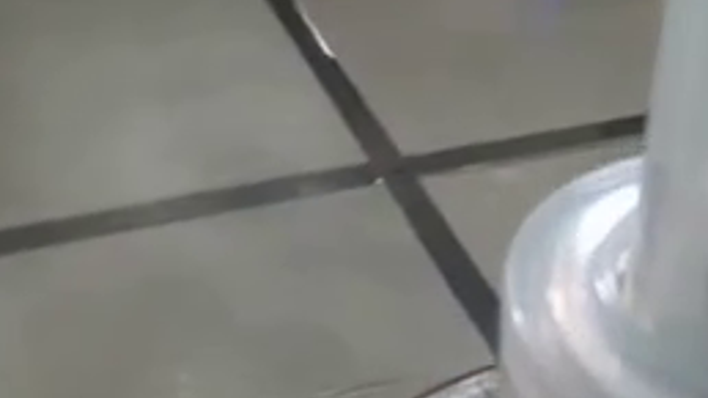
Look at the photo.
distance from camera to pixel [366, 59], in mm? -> It's 2430 mm away.
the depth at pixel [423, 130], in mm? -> Approximately 2171 mm.
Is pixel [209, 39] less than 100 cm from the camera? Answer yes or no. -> no
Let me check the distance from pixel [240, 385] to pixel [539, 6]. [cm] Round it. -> Just about 177 cm.
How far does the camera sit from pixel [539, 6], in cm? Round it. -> About 281 cm.
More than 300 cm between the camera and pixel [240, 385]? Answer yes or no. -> no
